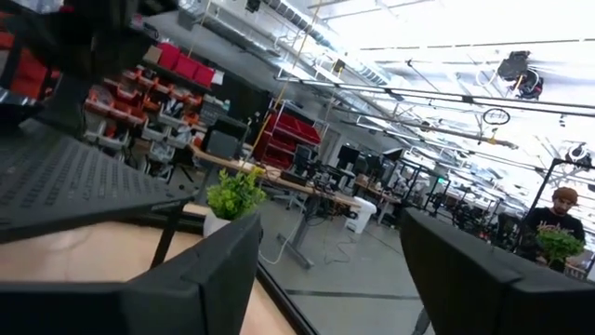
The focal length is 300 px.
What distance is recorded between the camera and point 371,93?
5025mm

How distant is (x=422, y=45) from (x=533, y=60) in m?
1.27

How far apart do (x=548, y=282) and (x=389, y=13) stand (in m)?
4.41

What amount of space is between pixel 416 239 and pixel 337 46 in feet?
16.50

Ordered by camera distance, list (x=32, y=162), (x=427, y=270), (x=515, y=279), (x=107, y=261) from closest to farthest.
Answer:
1. (x=515, y=279)
2. (x=427, y=270)
3. (x=32, y=162)
4. (x=107, y=261)

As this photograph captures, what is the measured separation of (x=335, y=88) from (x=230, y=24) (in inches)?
76.33

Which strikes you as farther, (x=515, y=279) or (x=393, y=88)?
(x=393, y=88)

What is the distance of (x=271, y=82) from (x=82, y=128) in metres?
4.67

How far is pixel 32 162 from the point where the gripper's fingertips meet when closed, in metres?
0.31

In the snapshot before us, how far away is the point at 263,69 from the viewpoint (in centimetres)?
488.3

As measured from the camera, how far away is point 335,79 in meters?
5.05

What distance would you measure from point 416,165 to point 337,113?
5.169ft

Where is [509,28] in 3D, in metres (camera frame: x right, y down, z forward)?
(2.260, -1.503, 3.166)

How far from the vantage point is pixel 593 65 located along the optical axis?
9.997 ft

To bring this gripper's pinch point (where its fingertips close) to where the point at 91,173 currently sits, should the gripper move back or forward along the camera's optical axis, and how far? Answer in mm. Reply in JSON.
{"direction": "forward", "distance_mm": 199}

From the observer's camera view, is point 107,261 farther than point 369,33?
No

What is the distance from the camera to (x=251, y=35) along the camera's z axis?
15.124 feet

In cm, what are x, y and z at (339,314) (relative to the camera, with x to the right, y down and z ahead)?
(32.4, 114.1, 234.8)

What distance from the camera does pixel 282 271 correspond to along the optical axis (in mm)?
2670

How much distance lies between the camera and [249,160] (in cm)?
259.0

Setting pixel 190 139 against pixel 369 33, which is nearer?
pixel 190 139

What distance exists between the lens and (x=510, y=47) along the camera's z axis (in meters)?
3.38

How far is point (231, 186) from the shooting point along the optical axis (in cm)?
60.4

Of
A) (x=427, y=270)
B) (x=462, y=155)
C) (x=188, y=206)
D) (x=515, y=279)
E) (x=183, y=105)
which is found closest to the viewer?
(x=515, y=279)

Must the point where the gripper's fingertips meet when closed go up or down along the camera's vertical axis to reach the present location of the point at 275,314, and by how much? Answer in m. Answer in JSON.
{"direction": "down", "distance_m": 0.217}

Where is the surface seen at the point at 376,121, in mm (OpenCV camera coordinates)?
(1330, -817, 5142)

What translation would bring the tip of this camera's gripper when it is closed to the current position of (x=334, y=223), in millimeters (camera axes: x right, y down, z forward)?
(563, 862, 4719)
